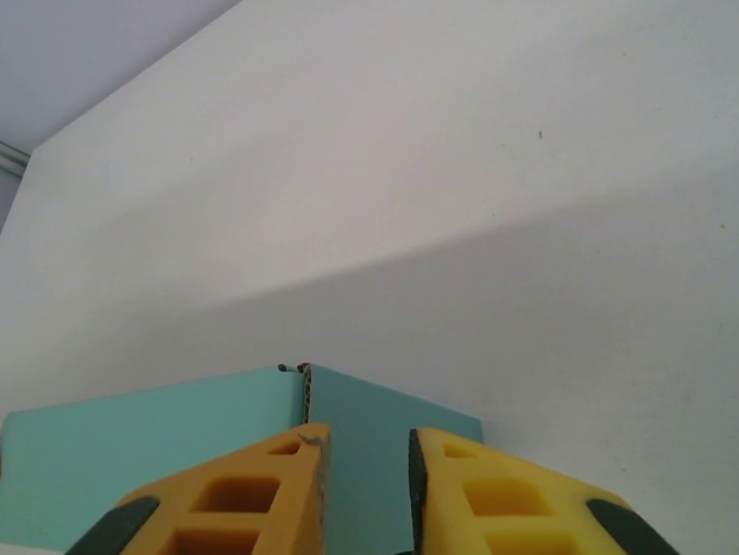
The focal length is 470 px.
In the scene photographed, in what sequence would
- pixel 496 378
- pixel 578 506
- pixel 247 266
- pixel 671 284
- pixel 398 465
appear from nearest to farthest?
pixel 578 506
pixel 398 465
pixel 671 284
pixel 496 378
pixel 247 266

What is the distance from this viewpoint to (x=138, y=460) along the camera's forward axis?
0.408ft

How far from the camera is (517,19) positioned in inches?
9.15

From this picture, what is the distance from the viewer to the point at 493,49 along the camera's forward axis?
0.769 ft

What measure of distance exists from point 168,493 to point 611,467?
0.135 m

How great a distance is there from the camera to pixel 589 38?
0.205 meters

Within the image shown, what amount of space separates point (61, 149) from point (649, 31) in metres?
0.637

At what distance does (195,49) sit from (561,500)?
19.70 inches

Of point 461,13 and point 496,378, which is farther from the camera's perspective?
point 461,13

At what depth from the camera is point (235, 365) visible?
0.257 metres

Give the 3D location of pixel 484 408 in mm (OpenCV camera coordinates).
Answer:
(43, 49, 173)

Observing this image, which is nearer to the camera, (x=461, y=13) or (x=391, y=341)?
(x=391, y=341)

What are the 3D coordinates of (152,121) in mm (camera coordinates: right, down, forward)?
(-208, -150, 444)

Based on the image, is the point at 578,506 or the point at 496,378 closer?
the point at 578,506

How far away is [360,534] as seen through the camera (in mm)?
105

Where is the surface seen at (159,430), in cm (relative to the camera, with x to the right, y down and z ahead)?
(-5.6, 4.1, 12.3)

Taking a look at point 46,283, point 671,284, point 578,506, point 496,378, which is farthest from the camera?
point 46,283

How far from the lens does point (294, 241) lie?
0.875 feet

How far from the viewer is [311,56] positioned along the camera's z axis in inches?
12.87

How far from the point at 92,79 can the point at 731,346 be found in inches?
26.10

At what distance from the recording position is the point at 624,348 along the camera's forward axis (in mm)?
155

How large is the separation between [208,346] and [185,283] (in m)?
0.060

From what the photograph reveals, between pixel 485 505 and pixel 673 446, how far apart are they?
0.328ft
